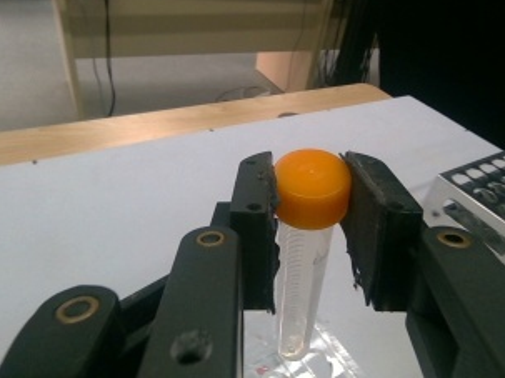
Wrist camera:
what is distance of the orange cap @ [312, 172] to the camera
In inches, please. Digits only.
3.4

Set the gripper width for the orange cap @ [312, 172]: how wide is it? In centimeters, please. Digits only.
1.7

